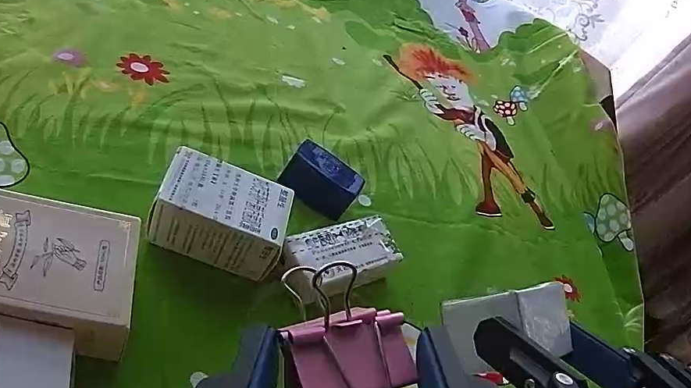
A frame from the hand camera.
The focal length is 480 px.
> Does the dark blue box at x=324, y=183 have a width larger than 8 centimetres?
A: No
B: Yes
A
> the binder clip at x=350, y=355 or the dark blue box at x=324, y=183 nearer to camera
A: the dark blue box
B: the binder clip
B
